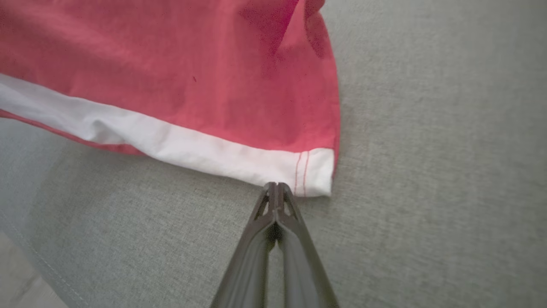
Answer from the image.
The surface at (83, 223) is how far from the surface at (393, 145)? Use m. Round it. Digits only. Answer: 0.21
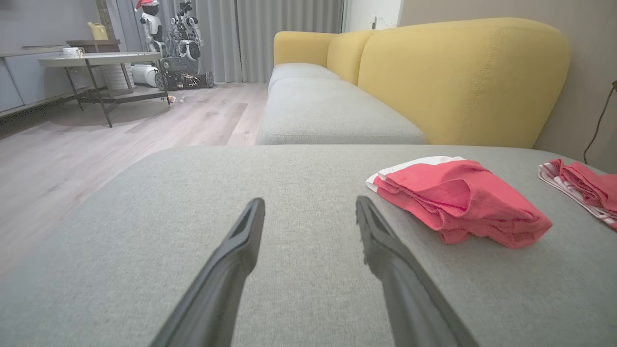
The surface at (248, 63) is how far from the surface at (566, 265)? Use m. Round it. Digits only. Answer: 3.87
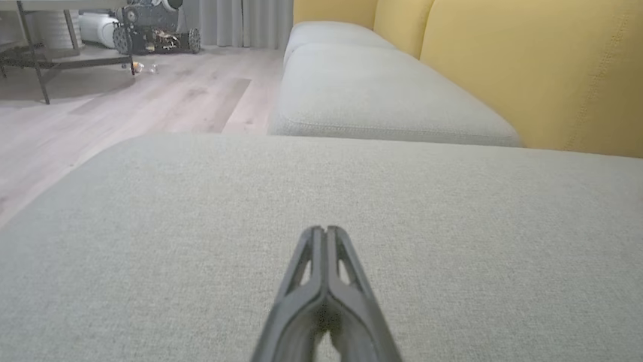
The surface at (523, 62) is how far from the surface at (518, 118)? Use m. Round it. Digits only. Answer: 0.14
